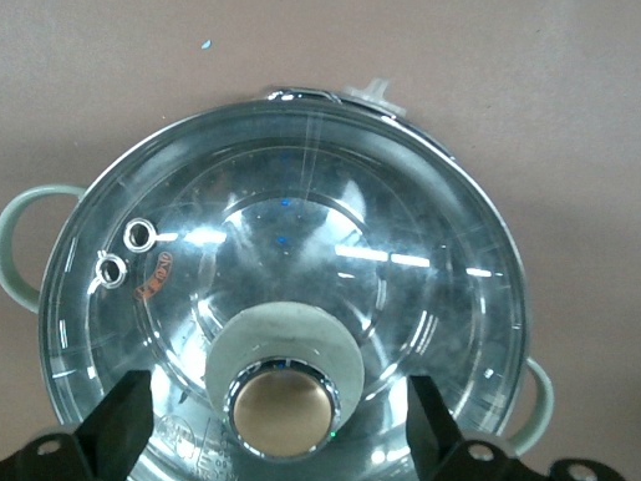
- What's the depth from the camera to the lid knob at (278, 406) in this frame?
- 17.9 cm
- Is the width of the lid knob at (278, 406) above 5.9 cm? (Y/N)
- N
